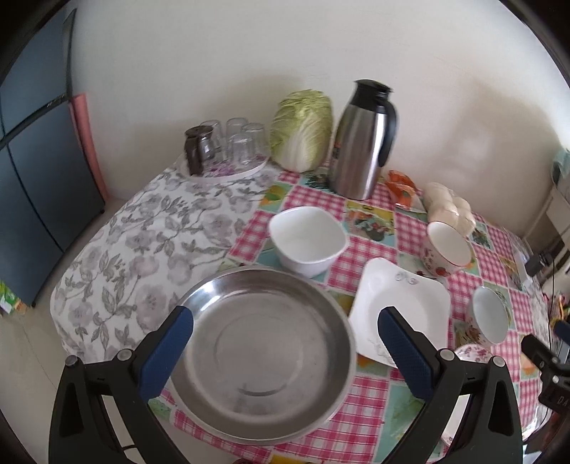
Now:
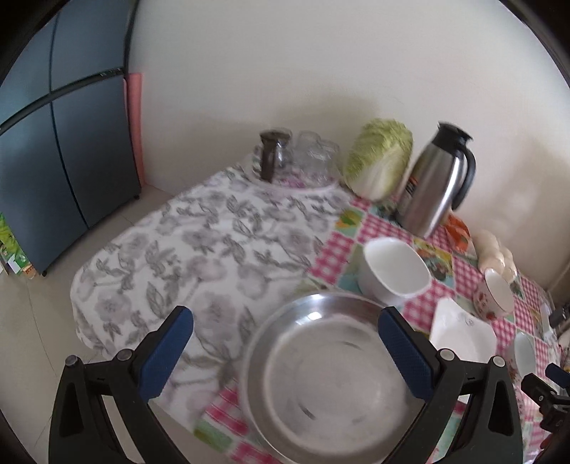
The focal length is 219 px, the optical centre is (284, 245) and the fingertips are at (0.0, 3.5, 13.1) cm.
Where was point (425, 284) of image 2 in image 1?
[341, 248]
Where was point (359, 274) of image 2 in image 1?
[274, 247]
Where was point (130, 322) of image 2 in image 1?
[93, 323]
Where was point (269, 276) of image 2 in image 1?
[193, 262]
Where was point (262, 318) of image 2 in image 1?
[182, 300]
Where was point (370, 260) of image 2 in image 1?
[274, 232]
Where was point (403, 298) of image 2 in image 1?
[317, 264]
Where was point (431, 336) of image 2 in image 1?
[356, 299]
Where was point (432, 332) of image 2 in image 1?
[358, 294]
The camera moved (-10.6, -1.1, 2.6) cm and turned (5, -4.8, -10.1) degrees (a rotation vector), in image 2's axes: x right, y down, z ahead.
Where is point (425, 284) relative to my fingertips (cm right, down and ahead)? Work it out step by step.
Same point in image 1: (341, 248)
Lens distortion: too large to triangulate
Depth by eye ≈ 27.4 cm
Right of the camera ≈ 21.0 cm
Down from the camera ≈ 5.8 cm
Offset = (right, down, depth) - fingertips = (21.0, 5.8, 27.4) - (0.0, 3.5, 13.1) = (21.0, 2.3, 14.3) cm
Would closing now pinch that exact spot? no
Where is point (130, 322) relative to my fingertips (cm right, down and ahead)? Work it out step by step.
Same point in image 1: (93, 323)
Lens distortion: too large to triangulate
Depth by eye ≈ 23.5 cm
Right of the camera ≈ -21.3 cm
Down from the camera ≈ 10.7 cm
Offset = (right, down, depth) - fingertips = (-21.3, 10.7, 23.5) - (0.0, 3.5, 13.1) = (-21.3, 7.2, 10.4) cm
Would closing now pinch that exact spot? no
